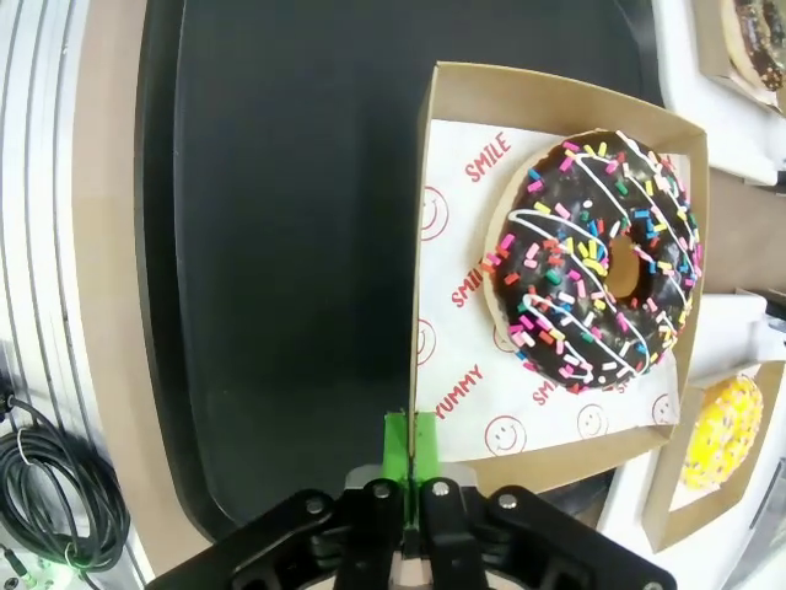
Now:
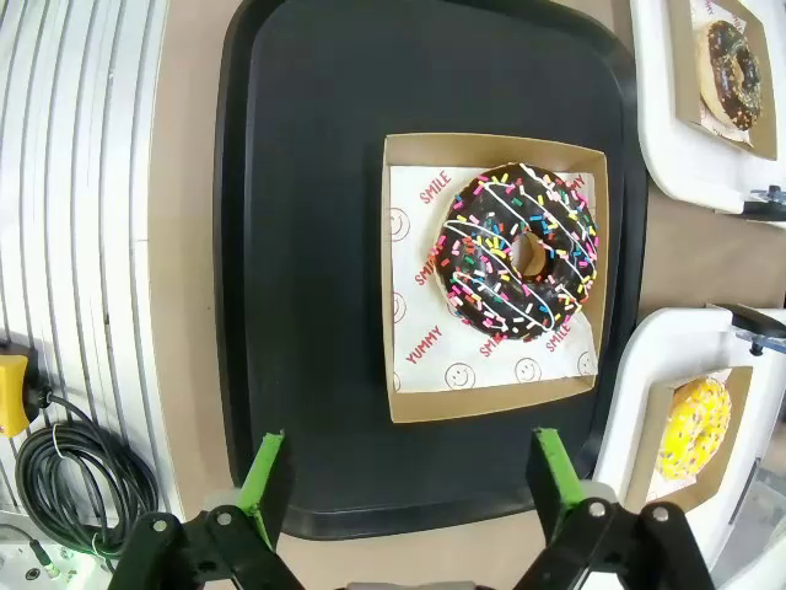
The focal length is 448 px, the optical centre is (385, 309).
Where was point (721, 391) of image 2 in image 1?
[753, 390]
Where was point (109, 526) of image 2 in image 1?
[83, 536]
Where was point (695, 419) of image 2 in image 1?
[726, 424]
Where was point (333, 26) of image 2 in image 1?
out of view
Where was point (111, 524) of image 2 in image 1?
[84, 533]
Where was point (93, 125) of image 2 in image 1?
[47, 107]
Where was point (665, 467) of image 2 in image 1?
[689, 478]
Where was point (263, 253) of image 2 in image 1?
[197, 235]
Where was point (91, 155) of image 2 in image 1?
[45, 138]
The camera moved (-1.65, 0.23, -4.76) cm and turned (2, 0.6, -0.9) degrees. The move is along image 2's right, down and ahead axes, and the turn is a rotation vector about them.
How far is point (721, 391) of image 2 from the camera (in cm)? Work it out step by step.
Match in image 1: (753, 390)
Lens distortion: too large to triangulate
Depth by eye: about 26.9 cm
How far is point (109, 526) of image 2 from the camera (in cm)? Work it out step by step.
Match in image 1: (83, 536)
Lens distortion: too large to triangulate
Depth by eye: about 35.9 cm
